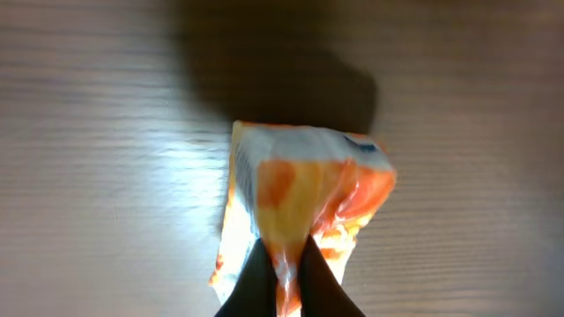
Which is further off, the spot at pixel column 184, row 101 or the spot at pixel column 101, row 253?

the spot at pixel column 101, row 253

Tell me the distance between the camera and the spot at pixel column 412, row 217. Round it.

0.14 m

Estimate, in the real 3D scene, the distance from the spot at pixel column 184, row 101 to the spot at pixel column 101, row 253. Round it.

0.08 m

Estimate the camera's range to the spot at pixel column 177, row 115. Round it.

0.10 m

